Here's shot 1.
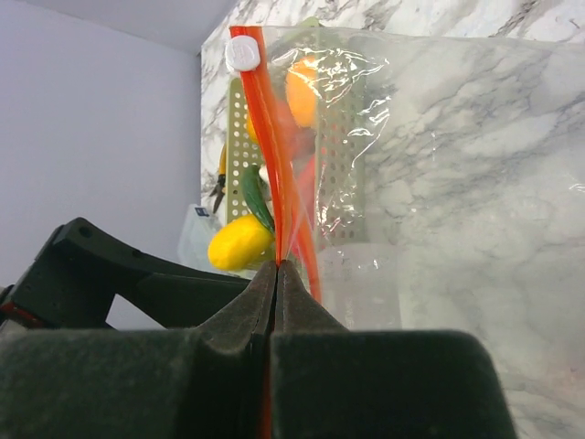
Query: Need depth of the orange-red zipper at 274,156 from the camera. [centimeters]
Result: About 13.8 centimeters.
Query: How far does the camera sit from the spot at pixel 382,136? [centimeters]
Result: Somewhere near 41.1 centimeters.
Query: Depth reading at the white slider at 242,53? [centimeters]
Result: It's roughly 13.5 centimeters from the lens.
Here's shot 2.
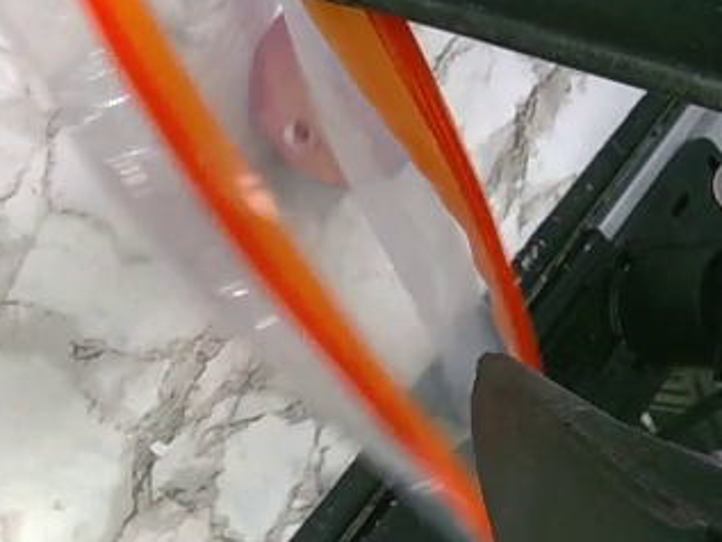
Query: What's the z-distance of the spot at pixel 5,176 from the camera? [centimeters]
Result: Its depth is about 33.5 centimeters.
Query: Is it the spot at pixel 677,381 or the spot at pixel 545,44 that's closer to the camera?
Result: The spot at pixel 545,44 sits closer.
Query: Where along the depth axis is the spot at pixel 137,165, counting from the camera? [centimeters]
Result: Estimated at 36.2 centimeters.
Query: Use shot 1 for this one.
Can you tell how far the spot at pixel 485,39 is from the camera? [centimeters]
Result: The depth is 32.1 centimeters.
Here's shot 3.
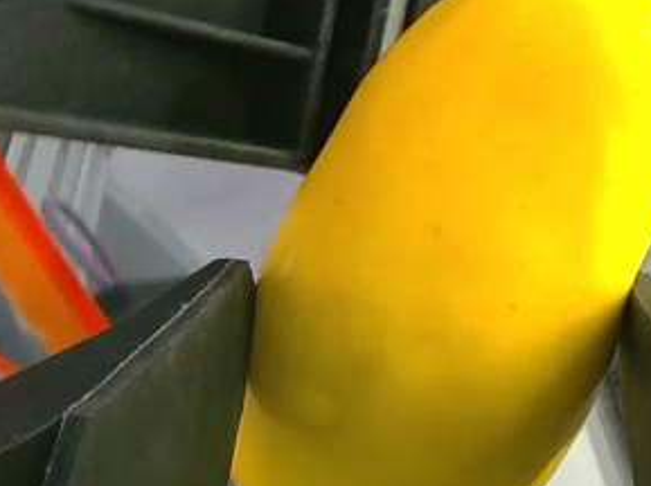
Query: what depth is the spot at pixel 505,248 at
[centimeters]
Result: About 12.3 centimeters.
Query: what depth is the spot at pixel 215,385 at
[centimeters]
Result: Estimated at 13.1 centimeters.
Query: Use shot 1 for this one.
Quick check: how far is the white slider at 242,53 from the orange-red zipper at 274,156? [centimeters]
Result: It comes to 4.1 centimeters.
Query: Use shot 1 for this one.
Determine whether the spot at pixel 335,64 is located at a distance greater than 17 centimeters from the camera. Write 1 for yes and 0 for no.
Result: 1
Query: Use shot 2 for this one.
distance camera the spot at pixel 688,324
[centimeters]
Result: The depth is 42.9 centimeters.
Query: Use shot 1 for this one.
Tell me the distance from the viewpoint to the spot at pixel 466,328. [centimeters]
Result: The depth is 32.6 centimeters.
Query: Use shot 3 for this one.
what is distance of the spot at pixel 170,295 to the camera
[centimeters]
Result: Around 13.2 centimeters.
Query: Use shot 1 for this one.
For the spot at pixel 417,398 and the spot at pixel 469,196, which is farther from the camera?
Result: The spot at pixel 469,196 lies farther out.
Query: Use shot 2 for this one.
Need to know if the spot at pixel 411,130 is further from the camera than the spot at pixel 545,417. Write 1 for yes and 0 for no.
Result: 1
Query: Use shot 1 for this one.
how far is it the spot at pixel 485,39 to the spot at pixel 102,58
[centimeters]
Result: Just about 77.8 centimeters.
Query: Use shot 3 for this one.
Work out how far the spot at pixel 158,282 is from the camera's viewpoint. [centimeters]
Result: It's about 76.4 centimeters away.
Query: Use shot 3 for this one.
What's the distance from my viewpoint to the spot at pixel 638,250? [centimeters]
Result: The depth is 12.9 centimeters.
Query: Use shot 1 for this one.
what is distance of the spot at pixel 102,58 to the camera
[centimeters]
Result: It's roughly 78.1 centimeters from the lens.
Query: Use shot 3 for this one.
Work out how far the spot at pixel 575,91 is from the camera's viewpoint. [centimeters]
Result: Maybe 12.1 centimeters.
